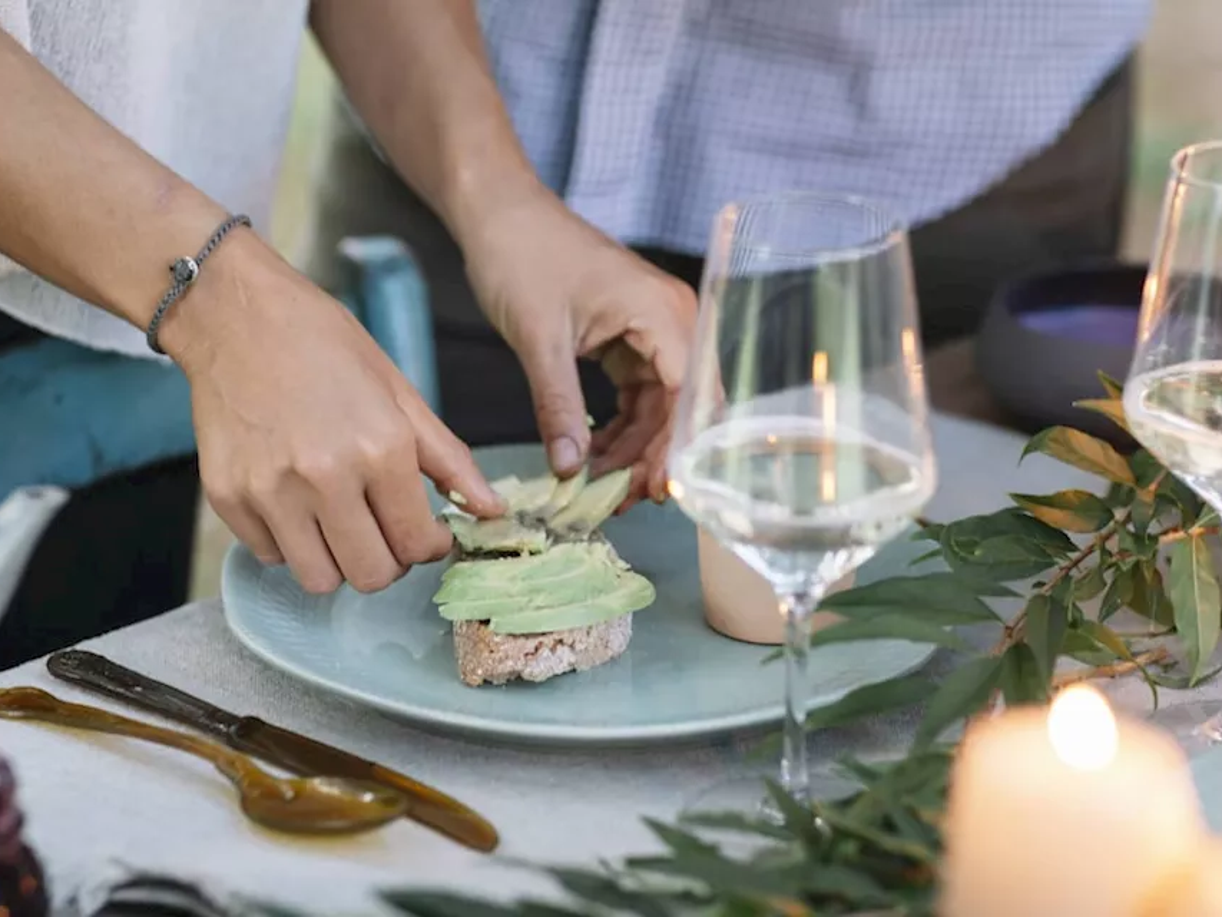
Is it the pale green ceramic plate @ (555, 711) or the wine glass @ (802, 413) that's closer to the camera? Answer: the wine glass
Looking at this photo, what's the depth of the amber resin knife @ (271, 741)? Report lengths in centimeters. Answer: 109.9 cm
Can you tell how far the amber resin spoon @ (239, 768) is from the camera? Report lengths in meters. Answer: 1.081 m
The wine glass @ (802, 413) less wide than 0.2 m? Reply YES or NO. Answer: YES
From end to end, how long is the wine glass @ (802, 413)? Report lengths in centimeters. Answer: 20.3 cm
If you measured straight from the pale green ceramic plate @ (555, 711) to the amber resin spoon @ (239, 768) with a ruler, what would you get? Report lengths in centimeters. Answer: 12.9 cm
